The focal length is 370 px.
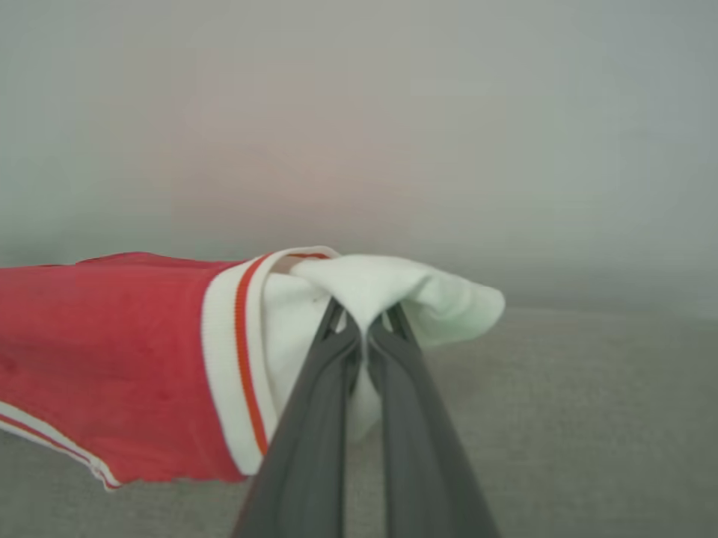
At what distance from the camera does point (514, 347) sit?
0.263 meters

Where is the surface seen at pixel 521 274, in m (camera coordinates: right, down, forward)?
(0.206, 0.007, 0.460)

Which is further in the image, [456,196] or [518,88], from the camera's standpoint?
[456,196]

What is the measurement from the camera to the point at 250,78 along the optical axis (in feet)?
1.058

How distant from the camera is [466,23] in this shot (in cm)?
27.1

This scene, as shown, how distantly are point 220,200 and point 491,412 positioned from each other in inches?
14.36

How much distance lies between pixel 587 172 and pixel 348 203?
0.242 m

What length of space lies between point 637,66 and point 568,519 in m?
0.323

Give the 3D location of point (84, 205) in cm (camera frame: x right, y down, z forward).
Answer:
(-36.1, -8.3, 47.1)

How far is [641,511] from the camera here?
184mm

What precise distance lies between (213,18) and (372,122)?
15.7cm

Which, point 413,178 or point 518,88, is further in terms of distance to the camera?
point 413,178

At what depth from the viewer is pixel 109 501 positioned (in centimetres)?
19.8

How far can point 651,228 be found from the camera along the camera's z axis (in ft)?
1.249

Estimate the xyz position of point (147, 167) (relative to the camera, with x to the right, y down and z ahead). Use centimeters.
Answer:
(-24.1, -11.6, 41.1)

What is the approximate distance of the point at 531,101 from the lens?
12.03 inches

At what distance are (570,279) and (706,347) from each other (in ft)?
0.664

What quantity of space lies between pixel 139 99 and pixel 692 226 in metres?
0.583

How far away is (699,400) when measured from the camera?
0.226m

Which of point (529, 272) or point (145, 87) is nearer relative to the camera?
point (145, 87)

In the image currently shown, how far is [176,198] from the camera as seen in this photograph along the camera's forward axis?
1.440 feet
